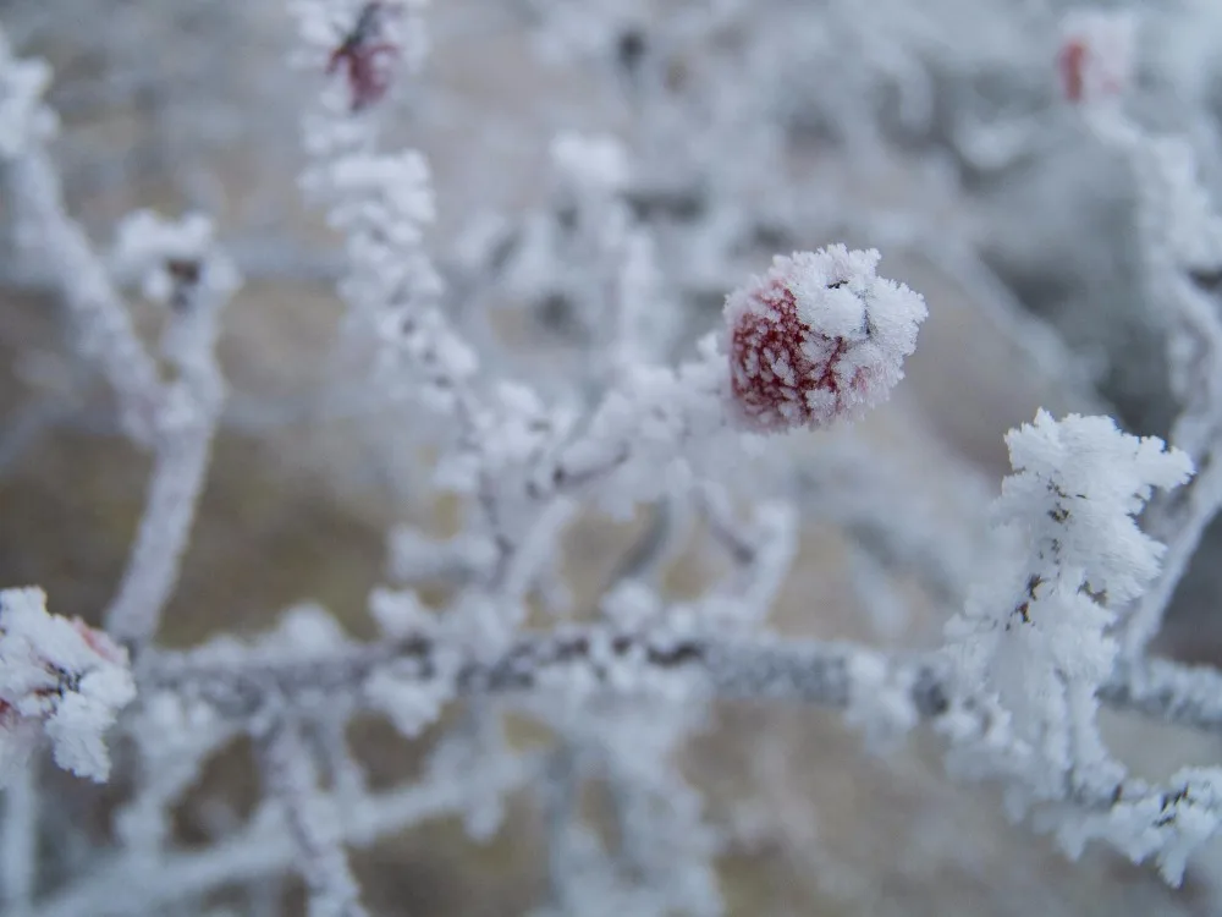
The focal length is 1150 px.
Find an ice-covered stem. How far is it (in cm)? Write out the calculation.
Pixel: (544, 670)
Endpoints: (147, 670), (935, 664)
Size in the image = √((935 − 147)² + (670 − 664)²) = 788 px
Physical size ≈ 7.7 cm
Depth = focal length × physical size / size in the image = 1150 × 7.7 / 788 = 11.2 cm
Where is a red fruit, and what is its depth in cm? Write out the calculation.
Pixel: (816, 339)
Endpoints: (733, 395), (902, 285)
Size in the image = √((902 − 733)² + (395 − 285)²) = 202 px
Physical size ≈ 1.4 cm
Depth = focal length × physical size / size in the image = 1150 × 1.4 / 202 = 8.0 cm
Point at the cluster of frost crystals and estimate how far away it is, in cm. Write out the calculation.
Pixel: (1061, 598)
Endpoints: (1020, 807), (1097, 418)
Size in the image = √((1097 − 1020)² + (807 − 418)²) = 397 px
Physical size ≈ 2.8 cm
Depth = focal length × physical size / size in the image = 1150 × 2.8 / 397 = 8.1 cm
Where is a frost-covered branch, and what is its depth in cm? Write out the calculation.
Pixel: (180, 407)
Endpoints: (147, 642), (191, 217)
Size in the image = √((191 − 147)² + (642 − 217)²) = 427 px
Physical size ≈ 4.3 cm
Depth = focal length × physical size / size in the image = 1150 × 4.3 / 427 = 11.6 cm
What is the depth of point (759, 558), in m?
0.140
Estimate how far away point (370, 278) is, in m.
0.101
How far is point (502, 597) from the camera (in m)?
0.118
